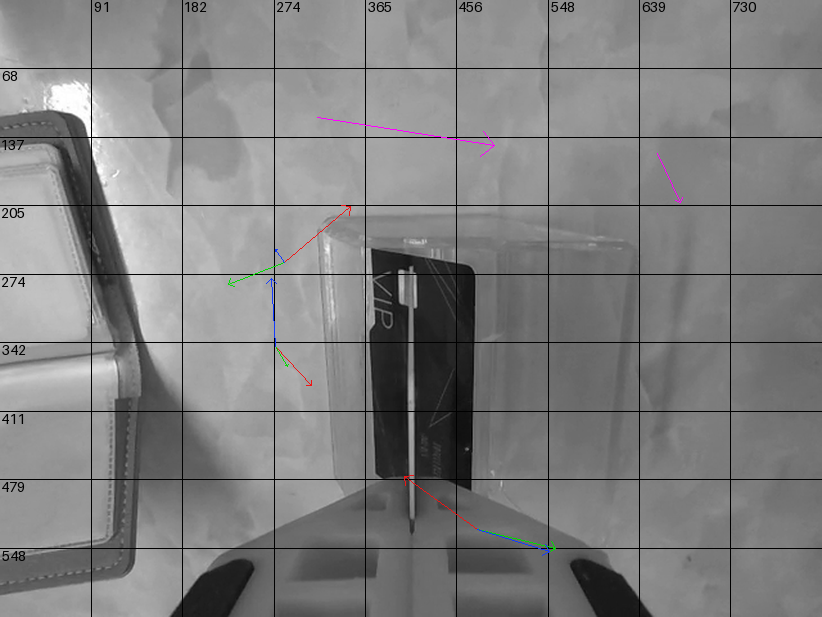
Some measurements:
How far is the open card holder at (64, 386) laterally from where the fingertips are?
Left: 12.2 cm.
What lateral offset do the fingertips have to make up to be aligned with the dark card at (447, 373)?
Right: 0.9 cm.
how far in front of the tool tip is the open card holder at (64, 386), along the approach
Around 7.9 cm.
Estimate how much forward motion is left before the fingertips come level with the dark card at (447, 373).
Around 4.8 cm.
